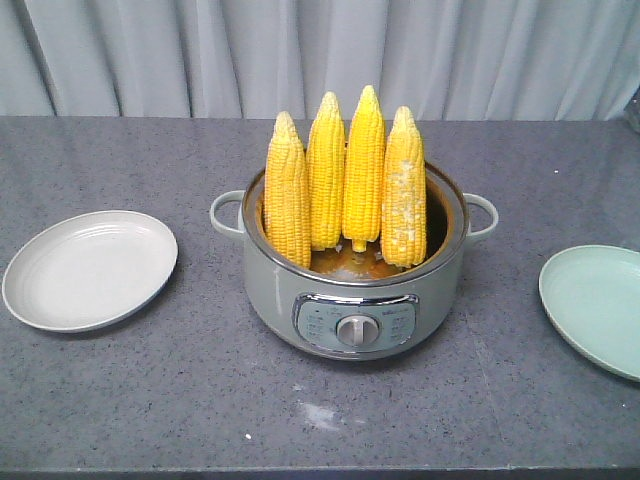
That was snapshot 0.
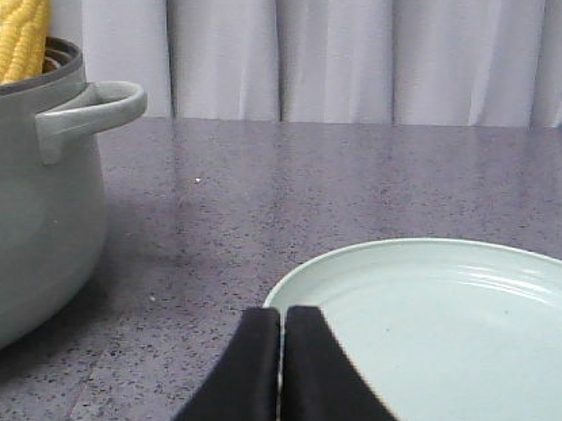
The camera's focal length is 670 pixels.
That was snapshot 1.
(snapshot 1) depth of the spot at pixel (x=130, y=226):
49.5cm
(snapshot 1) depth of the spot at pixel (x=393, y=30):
73.4cm
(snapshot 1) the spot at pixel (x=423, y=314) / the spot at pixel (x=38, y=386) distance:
19.9cm
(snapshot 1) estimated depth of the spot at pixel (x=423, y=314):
37.0cm
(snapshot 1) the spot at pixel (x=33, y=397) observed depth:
31.4cm
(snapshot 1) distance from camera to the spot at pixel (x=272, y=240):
47.5cm
